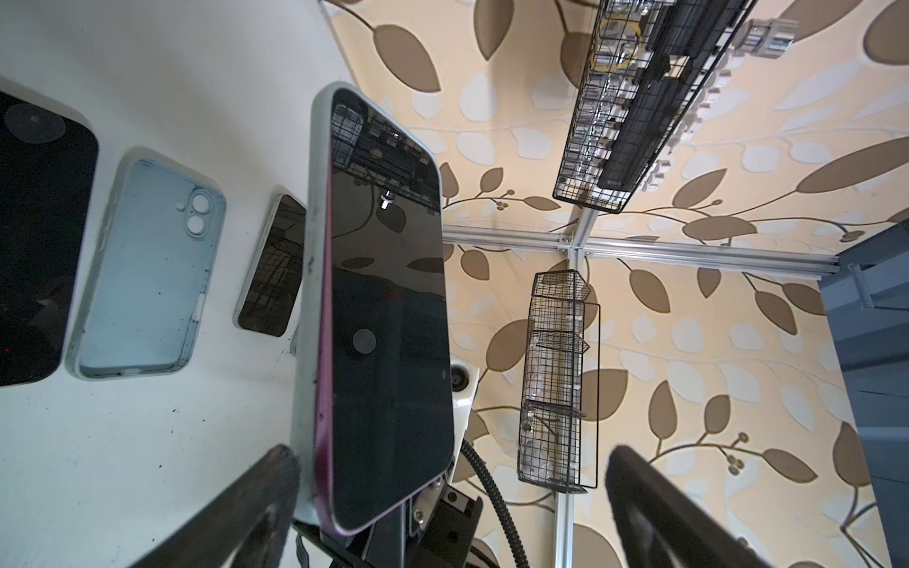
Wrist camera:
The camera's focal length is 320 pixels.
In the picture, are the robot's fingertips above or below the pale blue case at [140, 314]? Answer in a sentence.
The robot's fingertips appear below the pale blue case at [140, 314] in the picture.

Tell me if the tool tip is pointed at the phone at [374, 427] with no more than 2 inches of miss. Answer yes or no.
Yes

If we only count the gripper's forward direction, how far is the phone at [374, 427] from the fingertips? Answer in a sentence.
The gripper's remaining advance to be level with the phone at [374, 427] is 0.6 inches.

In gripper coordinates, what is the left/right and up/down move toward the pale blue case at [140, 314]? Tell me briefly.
Shift 9.2 inches left and 1.5 inches down.

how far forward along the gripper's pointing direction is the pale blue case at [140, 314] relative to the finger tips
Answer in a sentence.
The approach-axis offset between the TCP and the pale blue case at [140, 314] is 5.7 inches.

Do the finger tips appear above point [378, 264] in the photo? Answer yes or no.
No.

